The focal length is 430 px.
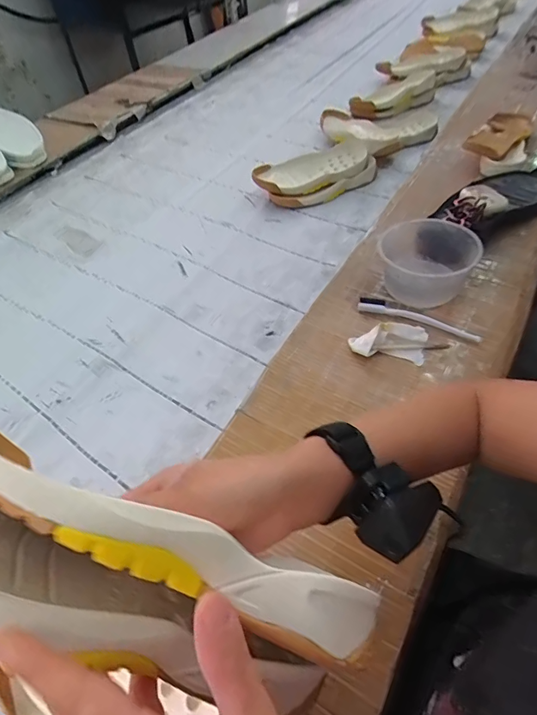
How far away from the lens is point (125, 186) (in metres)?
1.047

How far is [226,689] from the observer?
16.2 cm

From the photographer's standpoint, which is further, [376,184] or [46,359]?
[376,184]

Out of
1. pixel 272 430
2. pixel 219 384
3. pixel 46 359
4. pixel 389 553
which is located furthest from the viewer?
pixel 46 359

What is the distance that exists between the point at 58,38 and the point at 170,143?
165.8cm

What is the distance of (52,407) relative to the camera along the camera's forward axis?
617mm

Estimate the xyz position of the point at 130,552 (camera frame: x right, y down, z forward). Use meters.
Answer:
(-0.056, 0.079, 0.174)

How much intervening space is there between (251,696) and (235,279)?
0.670 m

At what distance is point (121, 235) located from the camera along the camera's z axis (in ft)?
2.972

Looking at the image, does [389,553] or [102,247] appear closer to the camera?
[389,553]

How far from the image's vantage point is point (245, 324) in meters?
0.693

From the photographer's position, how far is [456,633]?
35.6 cm

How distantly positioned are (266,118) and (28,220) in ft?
2.239

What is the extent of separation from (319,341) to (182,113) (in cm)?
110.8

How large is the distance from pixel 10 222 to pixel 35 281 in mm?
251

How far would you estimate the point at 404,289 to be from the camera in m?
0.611

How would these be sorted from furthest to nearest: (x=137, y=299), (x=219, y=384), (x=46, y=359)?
(x=137, y=299) > (x=46, y=359) > (x=219, y=384)

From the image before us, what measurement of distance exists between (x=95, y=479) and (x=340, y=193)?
74.8 cm

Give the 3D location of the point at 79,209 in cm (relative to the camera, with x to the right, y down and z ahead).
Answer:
(-43.8, -34.2, 99.6)

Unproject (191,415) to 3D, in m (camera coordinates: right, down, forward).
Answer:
(-0.104, 0.079, 0.583)

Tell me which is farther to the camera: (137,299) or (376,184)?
(376,184)

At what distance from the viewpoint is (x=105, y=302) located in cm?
75.8

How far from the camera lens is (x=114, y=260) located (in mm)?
842
